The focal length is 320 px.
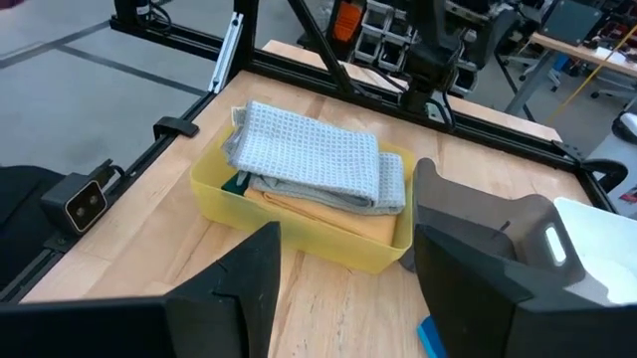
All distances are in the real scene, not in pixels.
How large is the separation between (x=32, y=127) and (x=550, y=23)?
9.107 feet

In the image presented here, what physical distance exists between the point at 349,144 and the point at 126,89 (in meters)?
1.878

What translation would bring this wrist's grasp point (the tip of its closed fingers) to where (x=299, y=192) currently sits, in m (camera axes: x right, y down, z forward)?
(-0.035, -0.006, 0.270)

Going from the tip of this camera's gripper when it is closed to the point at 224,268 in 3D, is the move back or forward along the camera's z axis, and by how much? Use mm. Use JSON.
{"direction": "back", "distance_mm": 39}

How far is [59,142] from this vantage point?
4.705 feet

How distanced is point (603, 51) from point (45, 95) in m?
3.084

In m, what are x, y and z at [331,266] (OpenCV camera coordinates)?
(0.014, 0.099, 0.377)

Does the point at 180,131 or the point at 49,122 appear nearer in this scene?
the point at 180,131

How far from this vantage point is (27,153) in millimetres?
1354

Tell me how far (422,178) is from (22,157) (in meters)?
1.658

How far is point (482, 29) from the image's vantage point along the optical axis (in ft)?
1.243

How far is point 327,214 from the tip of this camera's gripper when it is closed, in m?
0.271

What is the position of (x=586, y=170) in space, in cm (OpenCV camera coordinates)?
(53.8, -2.3, 64.1)

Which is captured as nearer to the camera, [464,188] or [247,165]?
[247,165]

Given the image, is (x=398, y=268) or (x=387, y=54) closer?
(x=398, y=268)

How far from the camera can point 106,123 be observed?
1.586 m

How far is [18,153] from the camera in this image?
1344 mm

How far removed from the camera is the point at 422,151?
0.590 m

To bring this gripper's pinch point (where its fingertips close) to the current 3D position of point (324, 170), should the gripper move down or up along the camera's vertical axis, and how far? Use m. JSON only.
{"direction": "up", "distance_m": 0.032}

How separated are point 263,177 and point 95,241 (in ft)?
0.616

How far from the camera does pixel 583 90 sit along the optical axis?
3.586 m

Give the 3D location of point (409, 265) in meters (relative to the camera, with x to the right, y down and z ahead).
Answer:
(0.109, 0.102, 0.393)

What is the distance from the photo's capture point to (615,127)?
1.738 metres

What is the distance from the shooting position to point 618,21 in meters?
1.892

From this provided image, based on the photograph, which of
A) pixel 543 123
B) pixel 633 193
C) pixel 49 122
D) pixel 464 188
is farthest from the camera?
pixel 543 123

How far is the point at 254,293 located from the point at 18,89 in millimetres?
2227

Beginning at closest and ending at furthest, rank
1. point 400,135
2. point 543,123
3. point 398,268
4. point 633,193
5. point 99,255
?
point 99,255 → point 398,268 → point 400,135 → point 633,193 → point 543,123
